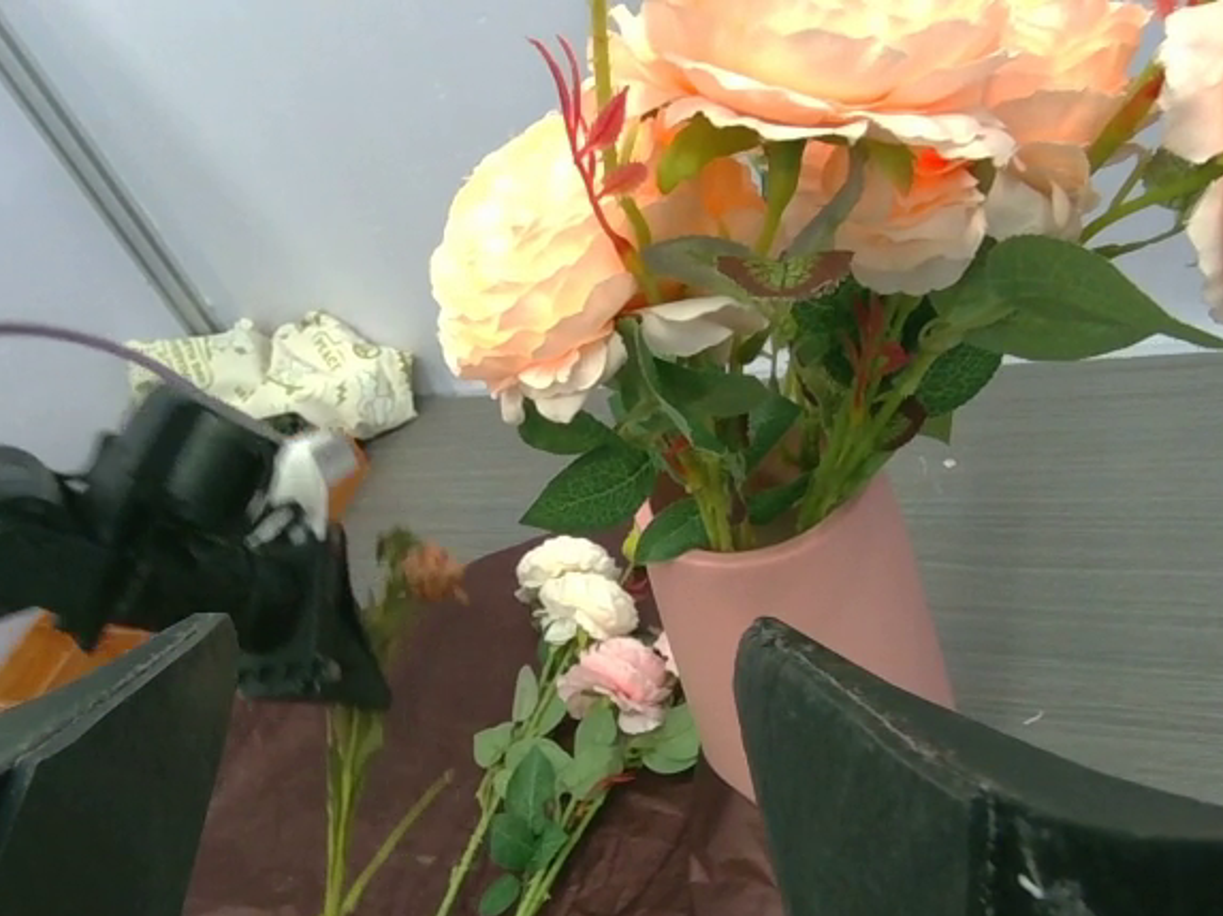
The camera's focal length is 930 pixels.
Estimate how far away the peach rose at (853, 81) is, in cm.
15.0
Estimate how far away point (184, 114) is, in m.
0.853
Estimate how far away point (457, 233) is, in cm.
20.7
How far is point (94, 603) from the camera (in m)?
0.423
